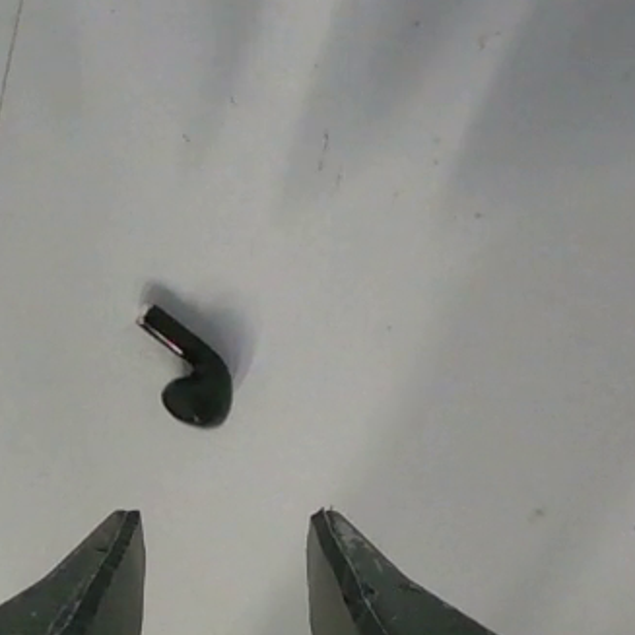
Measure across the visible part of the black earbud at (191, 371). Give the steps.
Physical span ~ 2.6 cm
Edge pixels: (176, 322), (208, 426)
Span in pixels = sqrt((208 - 176)**2 + (426 - 322)**2) = 109 px
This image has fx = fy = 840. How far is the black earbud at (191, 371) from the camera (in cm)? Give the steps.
Distance from the camera = focal length * physical span / span in pixels = 840 * 2.6 / 109 = 20.0 cm
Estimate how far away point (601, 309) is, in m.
0.19
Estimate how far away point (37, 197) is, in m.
0.18
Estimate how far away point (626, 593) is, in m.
0.22
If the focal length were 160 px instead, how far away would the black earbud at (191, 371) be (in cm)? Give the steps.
Distance from the camera = focal length * physical span / span in pixels = 160 * 2.6 / 109 = 3.8 cm
